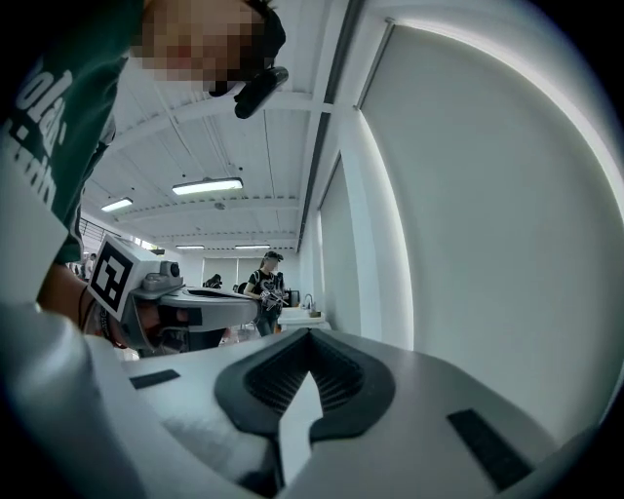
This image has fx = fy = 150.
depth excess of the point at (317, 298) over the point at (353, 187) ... 1.40 m
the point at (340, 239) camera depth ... 1.55 m
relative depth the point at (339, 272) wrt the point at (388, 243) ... 0.93 m
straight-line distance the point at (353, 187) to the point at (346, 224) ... 0.56 m
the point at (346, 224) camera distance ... 1.38 m
